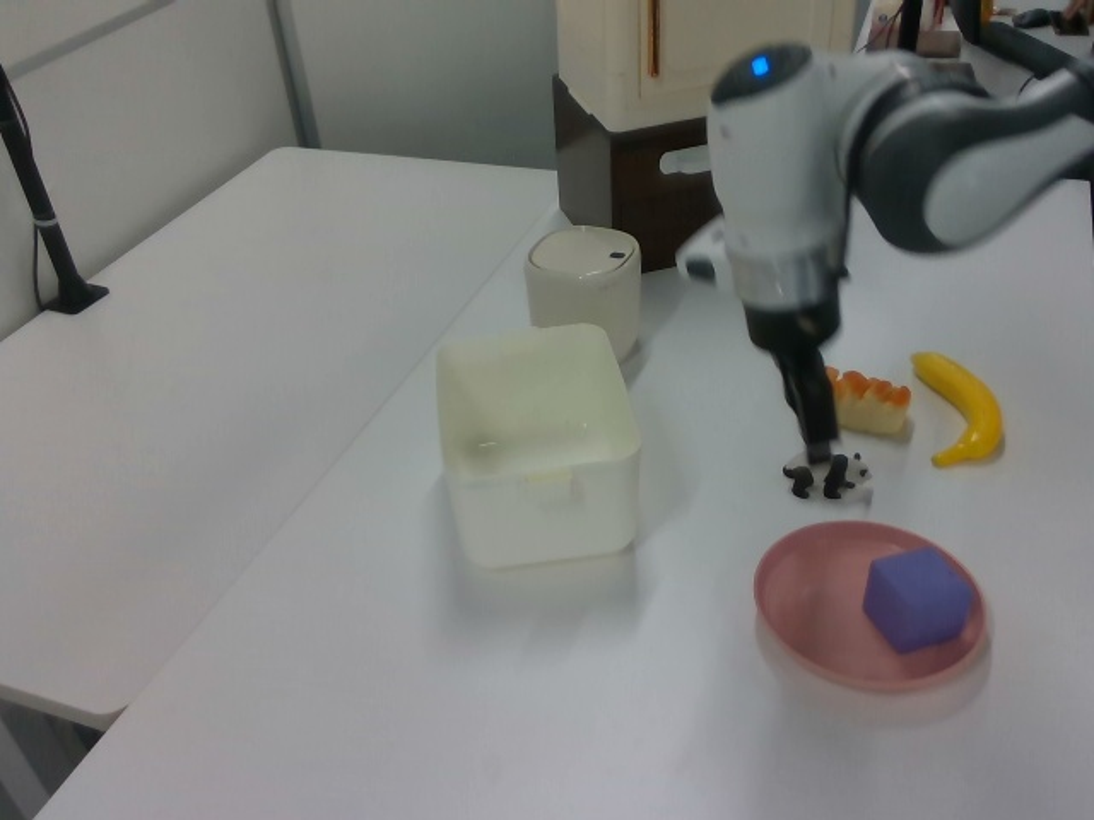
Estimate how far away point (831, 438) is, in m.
0.828
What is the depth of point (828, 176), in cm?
72.3
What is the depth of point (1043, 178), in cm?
65.3
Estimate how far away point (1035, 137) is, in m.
0.636
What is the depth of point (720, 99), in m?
0.697
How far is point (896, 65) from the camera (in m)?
0.706
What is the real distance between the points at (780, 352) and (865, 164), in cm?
17.9
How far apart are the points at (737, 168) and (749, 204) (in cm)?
2.8
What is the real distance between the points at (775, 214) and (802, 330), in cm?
10.9
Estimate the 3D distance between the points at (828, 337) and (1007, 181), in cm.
20.0
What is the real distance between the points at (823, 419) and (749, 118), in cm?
24.9
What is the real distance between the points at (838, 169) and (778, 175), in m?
0.060
